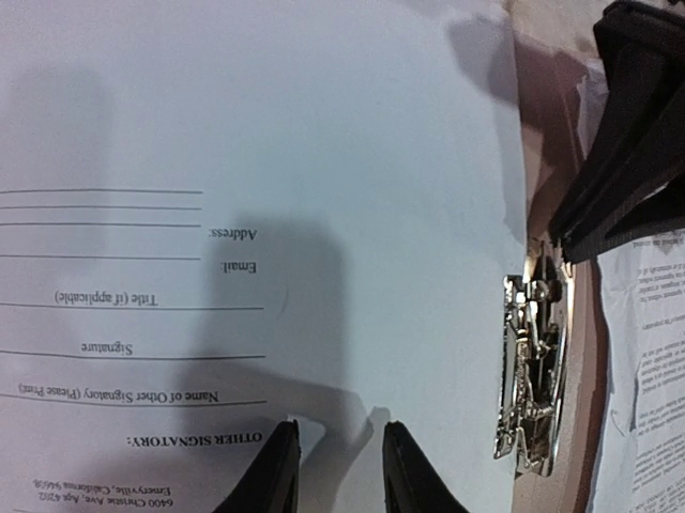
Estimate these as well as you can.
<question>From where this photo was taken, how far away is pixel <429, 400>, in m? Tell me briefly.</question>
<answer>Pixel <429, 400> lies at roughly 0.105 metres from the camera.</answer>
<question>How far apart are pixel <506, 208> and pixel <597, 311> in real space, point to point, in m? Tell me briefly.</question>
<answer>A straight line from pixel <506, 208> to pixel <597, 311> would be 0.066 metres long.</answer>
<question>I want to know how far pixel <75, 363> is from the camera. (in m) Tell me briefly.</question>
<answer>The camera is separated from pixel <75, 363> by 0.077 metres.</answer>
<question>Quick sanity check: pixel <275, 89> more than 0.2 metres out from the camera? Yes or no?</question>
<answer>No</answer>
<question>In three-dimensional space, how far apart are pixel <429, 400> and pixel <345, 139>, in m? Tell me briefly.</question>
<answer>The Euclidean distance from pixel <429, 400> to pixel <345, 139> measures 0.084 metres.</answer>
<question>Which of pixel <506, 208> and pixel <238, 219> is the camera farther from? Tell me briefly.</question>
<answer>Given pixel <506, 208> and pixel <238, 219>, the farther one from the lens is pixel <506, 208>.</answer>
